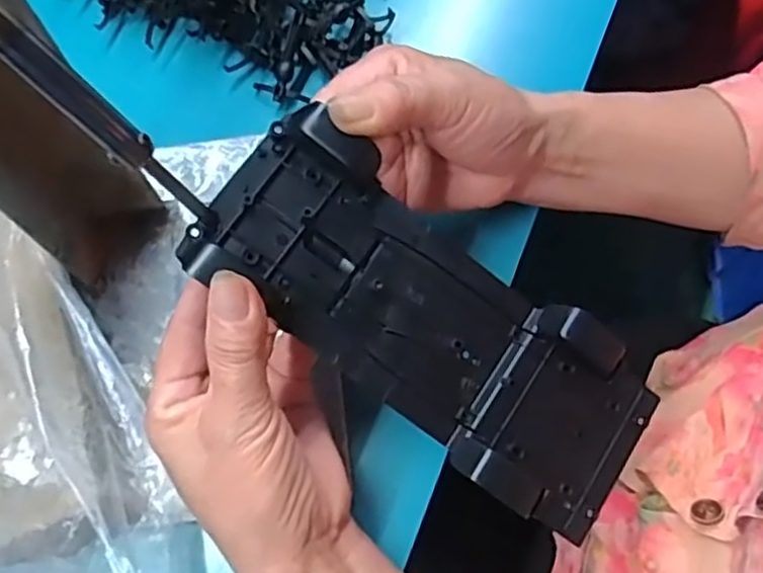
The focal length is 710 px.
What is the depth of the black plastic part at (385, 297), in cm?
27.3
